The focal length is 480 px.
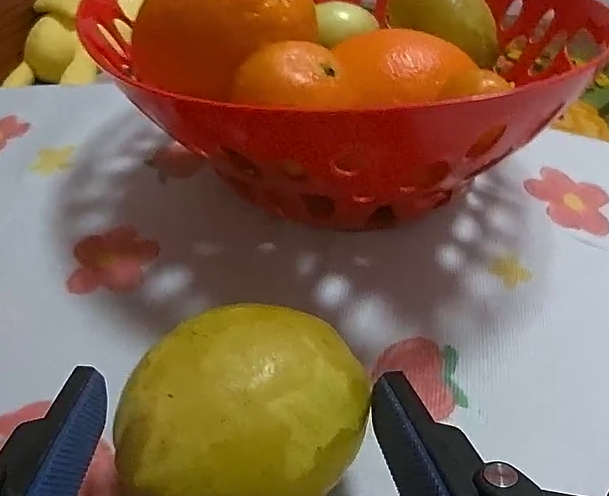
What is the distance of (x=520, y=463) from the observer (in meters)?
0.141

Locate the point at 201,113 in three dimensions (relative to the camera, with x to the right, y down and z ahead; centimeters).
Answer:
(-2.9, -3.8, 13.2)

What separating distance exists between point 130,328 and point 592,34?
0.237 metres

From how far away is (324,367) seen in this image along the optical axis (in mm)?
112

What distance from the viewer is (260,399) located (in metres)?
0.102

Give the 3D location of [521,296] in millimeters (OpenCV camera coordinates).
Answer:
(93, 20, 191)

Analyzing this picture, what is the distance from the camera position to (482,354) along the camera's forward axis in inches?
6.78

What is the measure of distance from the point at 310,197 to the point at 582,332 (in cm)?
12.7

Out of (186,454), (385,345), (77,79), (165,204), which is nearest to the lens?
(186,454)

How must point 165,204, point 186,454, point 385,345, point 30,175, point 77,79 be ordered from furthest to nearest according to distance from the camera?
point 77,79 > point 30,175 > point 165,204 > point 385,345 > point 186,454

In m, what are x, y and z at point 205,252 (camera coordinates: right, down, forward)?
(-0.044, 0.002, 0.211)

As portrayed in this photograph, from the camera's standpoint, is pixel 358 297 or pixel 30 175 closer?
pixel 358 297

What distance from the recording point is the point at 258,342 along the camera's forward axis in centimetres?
11.1

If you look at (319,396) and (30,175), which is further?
(30,175)

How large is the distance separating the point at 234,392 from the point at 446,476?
0.049 m

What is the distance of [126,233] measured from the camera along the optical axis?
21.9 centimetres

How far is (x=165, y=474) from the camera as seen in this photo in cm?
9.7

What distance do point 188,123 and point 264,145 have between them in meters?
0.025

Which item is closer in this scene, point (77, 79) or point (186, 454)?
point (186, 454)

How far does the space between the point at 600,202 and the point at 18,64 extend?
3.371 ft

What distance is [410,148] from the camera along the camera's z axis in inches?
5.26

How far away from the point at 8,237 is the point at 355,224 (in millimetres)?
175

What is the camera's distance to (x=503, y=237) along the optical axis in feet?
0.708
